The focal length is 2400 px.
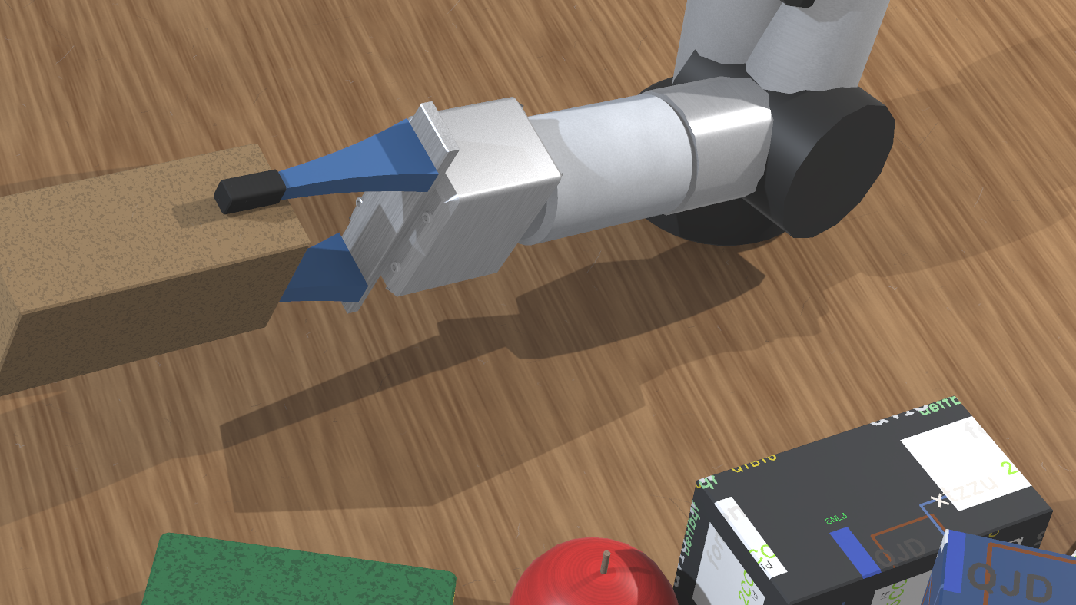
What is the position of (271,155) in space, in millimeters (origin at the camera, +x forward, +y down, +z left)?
(1100, -67, 122)

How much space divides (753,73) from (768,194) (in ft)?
0.17

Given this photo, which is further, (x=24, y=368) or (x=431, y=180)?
(x=431, y=180)

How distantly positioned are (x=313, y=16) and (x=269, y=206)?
0.33 m

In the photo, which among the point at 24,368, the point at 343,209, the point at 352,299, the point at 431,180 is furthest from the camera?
the point at 343,209

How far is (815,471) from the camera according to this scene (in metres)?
0.88

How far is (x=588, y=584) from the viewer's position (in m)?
0.86

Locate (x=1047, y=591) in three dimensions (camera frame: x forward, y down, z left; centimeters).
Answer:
(71.7, 8.6, -15.2)

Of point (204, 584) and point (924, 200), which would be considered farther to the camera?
point (924, 200)

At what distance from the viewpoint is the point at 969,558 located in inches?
28.47

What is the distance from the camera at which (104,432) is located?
3.162 feet

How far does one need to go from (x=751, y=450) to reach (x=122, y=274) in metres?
0.29

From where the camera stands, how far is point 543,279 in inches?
41.65

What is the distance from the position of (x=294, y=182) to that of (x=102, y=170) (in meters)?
0.24

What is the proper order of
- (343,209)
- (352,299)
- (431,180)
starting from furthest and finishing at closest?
(343,209)
(352,299)
(431,180)

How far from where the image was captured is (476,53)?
1172mm

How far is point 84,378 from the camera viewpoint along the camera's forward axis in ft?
3.23

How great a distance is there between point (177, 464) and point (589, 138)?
0.21 m

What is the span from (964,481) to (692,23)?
25.9cm

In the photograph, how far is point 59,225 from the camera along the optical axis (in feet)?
2.73

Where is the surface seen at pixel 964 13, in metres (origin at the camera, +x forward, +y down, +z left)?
(1.240, -0.150, -0.220)

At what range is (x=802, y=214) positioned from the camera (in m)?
1.04

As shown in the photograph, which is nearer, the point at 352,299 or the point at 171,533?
the point at 171,533
